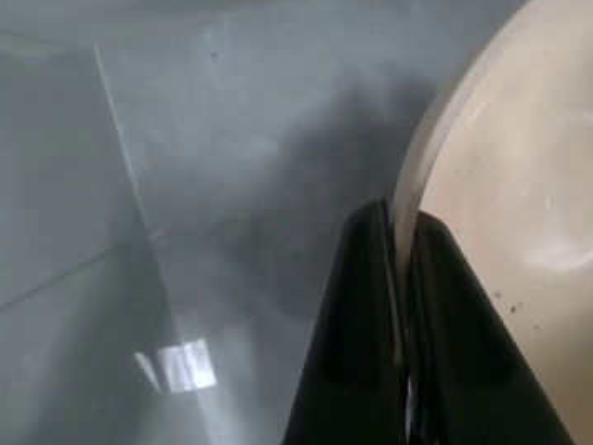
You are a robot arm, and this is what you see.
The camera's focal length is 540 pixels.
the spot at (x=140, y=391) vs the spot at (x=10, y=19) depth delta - 19 cm.
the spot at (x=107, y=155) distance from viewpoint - 66 cm.
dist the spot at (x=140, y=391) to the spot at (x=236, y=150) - 31 cm.
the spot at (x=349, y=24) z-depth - 62 cm.
